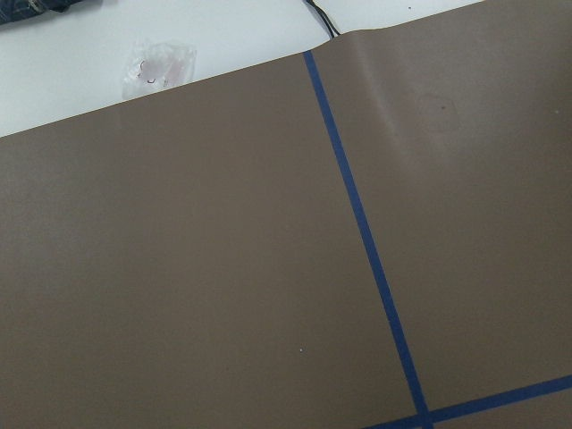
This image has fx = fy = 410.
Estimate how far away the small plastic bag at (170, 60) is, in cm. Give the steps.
Physical size ≈ 10.9 cm
Opposite edges: (125, 72), (195, 55)
Apparent size = √((195 − 125)² + (72 − 55)²) = 72 px
Distance = focal length × physical size ÷ apparent size = 410 × 10.9 ÷ 72 = 62.1 cm
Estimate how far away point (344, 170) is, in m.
0.44
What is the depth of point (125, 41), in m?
0.64
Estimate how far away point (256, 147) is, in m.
0.46
